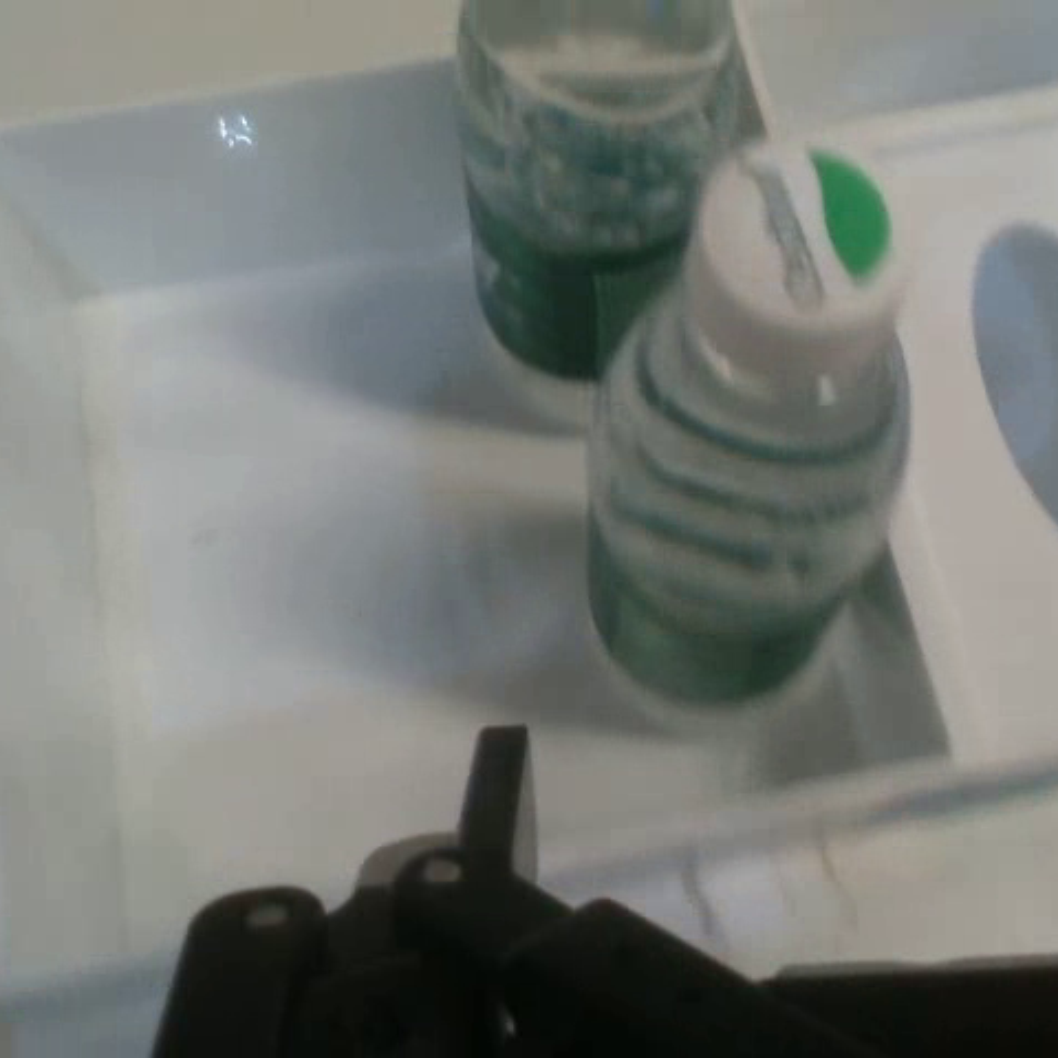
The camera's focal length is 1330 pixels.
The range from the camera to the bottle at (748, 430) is 232 mm.
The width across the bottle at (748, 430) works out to 59 mm.
